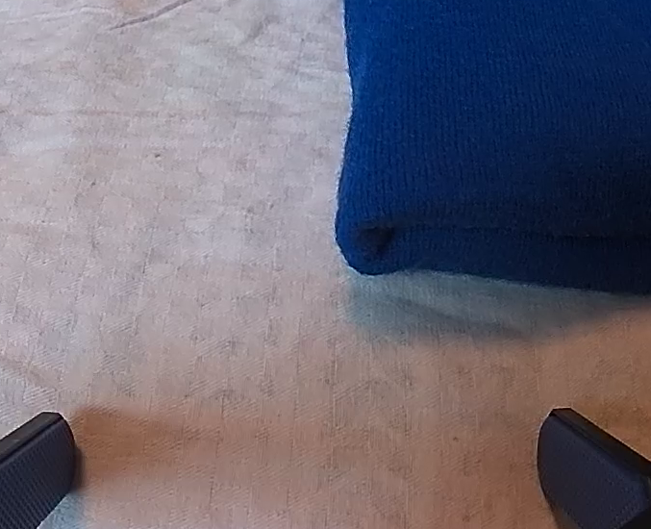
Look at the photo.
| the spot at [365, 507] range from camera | 13.7 centimeters |
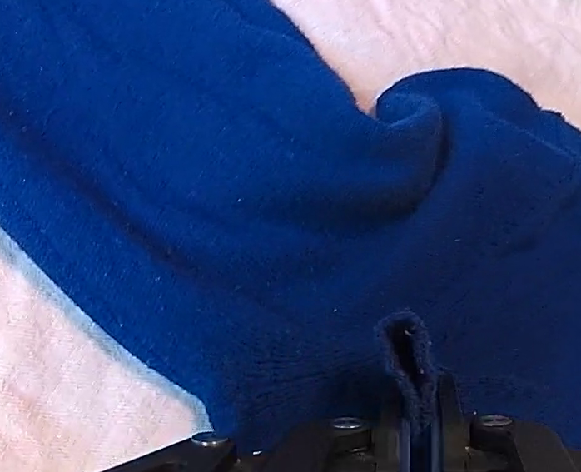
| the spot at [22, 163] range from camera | 13.9 centimeters |
